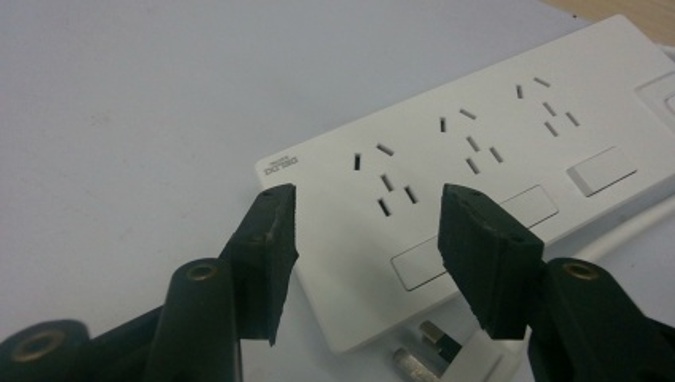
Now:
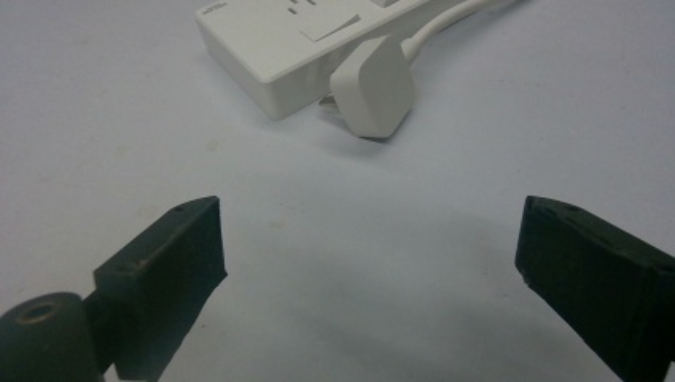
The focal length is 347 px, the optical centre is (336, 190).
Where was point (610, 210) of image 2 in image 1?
out of view
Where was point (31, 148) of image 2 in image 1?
[33, 317]
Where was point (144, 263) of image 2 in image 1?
on the gripper
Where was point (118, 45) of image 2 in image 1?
[146, 138]
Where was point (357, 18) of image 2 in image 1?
hidden
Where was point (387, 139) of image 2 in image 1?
out of view
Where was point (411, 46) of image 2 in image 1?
hidden
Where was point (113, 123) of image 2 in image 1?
[136, 297]
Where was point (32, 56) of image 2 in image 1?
[37, 129]
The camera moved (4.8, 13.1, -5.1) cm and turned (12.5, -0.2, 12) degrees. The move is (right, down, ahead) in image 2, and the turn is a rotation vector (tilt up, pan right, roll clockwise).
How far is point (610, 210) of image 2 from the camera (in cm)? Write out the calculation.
Same point in image 1: out of view, so can't triangulate
Depth by eye ≈ 13.3 cm
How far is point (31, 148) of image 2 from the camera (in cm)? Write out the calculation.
Same point in image 1: (33, 317)
Lens distortion: small
Without the rotation = (33, 317) rotated by (-12.5, 0.2, -12) degrees = (39, 483)
Parallax in y = 483 − 148 = 335 px
Pixels from centre = 483 − 190 = 293 px
Depth = (focal length × move down − pixels from centre × move ahead) / parallax = (347 × 13.1 − 293 × (-5.1)) / 335 = (4545.7 − (-1494.3)) / 335 = 6040 / 335 = 18.0 cm
